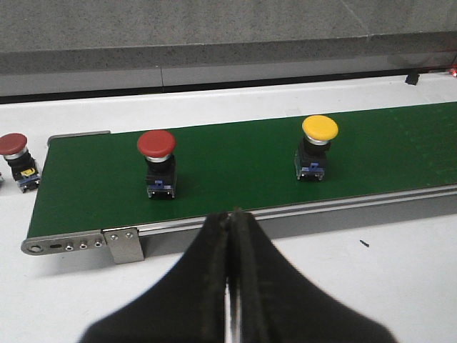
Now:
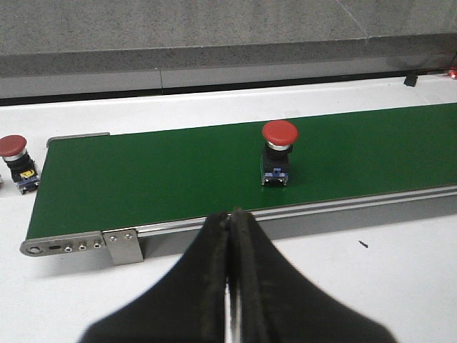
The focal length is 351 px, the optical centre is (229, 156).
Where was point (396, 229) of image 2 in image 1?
[397, 228]
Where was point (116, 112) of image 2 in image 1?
[117, 110]
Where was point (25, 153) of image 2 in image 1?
[25, 151]
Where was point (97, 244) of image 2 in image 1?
[98, 243]
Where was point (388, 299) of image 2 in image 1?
[389, 299]
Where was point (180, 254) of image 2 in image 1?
[180, 254]
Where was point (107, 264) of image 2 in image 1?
[108, 263]
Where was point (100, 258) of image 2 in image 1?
[101, 257]
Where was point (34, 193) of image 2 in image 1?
[35, 191]
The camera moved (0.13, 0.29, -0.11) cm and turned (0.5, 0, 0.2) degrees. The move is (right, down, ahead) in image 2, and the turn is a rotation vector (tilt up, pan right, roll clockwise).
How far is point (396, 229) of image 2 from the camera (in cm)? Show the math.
In image 1: (397, 228)
Lens distortion: small
Corrected for the turn = (397, 228) rotated by (-0.5, 0, -0.2) degrees = (398, 231)
Shift in x = 398 − 396 = 2 px, too small to triangulate
Depth by eye ≈ 47.0 cm
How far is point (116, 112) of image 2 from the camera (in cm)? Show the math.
In image 1: (117, 110)
Lens distortion: small
Corrected for the turn = (117, 110) rotated by (-0.5, 0, -0.2) degrees = (117, 114)
Shift in y = 114 − 112 = 2 px, too small to triangulate
Depth by eye ≈ 61.1 cm
